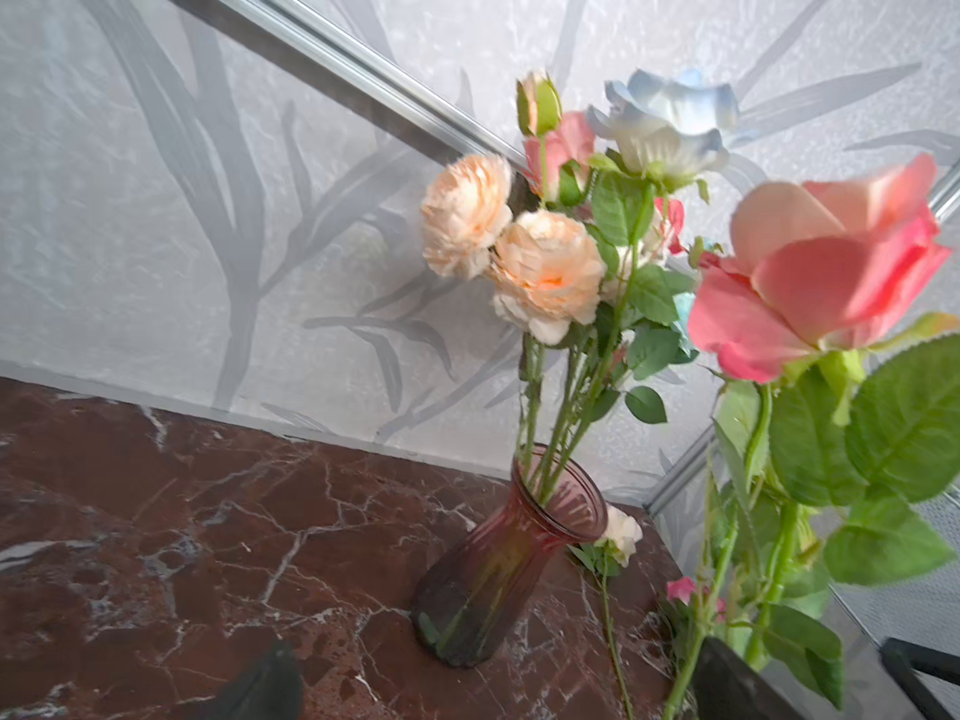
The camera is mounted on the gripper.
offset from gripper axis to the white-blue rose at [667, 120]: 9.5cm to the right, 10.6cm up
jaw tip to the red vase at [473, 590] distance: 35.5cm
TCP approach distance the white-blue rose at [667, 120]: 22.6cm
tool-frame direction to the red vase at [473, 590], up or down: down
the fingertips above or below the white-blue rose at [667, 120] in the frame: below
